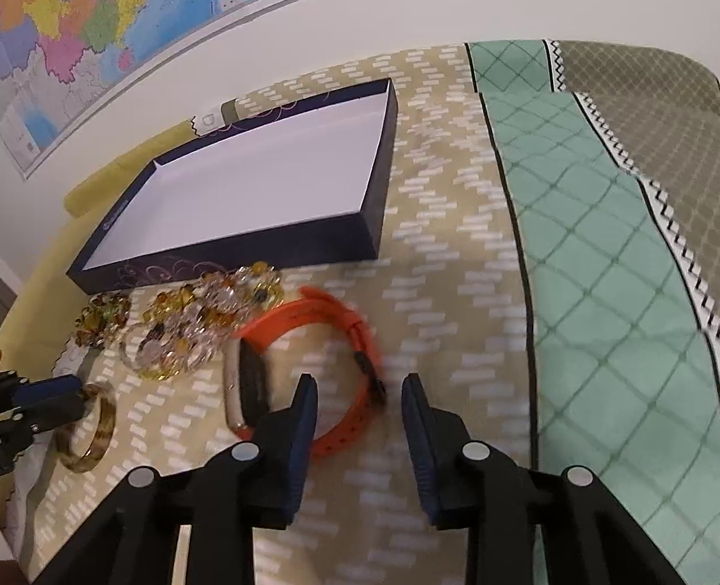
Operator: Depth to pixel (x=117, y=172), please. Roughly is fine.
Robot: Approximately 18 inches.
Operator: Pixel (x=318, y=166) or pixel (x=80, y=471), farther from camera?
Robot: Farther: pixel (x=318, y=166)
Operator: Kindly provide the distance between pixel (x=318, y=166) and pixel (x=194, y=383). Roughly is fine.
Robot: Somewhere around 7 inches.
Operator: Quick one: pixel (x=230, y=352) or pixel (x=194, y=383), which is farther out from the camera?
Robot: Pixel (x=194, y=383) is further away.
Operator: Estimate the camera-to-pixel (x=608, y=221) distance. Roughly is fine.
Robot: I'd estimate 6 inches.
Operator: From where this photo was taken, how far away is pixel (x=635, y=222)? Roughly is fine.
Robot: Around 5 inches.
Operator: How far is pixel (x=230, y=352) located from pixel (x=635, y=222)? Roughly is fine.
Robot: Approximately 8 inches.
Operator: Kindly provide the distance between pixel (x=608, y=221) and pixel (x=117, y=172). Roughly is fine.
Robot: Roughly 25 inches.
